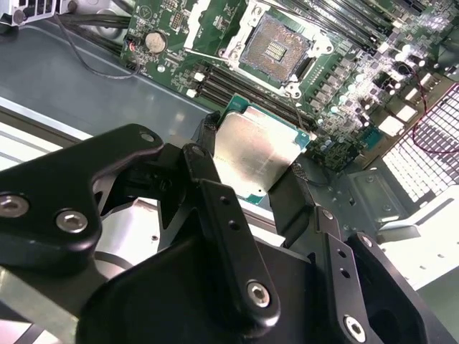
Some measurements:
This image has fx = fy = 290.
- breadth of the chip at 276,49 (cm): 6
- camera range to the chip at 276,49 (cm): 29
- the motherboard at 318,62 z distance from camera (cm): 30
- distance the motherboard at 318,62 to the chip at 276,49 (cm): 5
